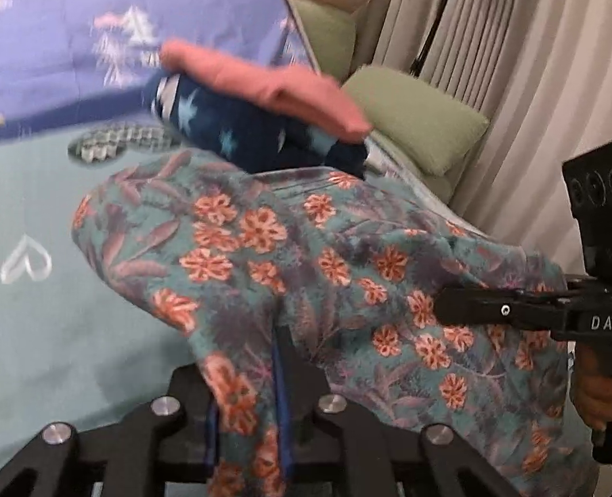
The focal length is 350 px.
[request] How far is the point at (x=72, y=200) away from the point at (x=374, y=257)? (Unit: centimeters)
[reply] About 26.3 cm apart.
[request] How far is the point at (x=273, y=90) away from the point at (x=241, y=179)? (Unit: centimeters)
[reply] About 19.2 cm apart.
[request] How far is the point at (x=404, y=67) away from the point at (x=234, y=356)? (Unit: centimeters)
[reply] About 148.7 cm apart.
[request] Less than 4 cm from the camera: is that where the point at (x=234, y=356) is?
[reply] nope
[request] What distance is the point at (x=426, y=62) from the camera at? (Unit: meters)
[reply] Somewhere near 1.190 m.
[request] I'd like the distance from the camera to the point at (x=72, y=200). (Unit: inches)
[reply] Looks like 10.2 in.
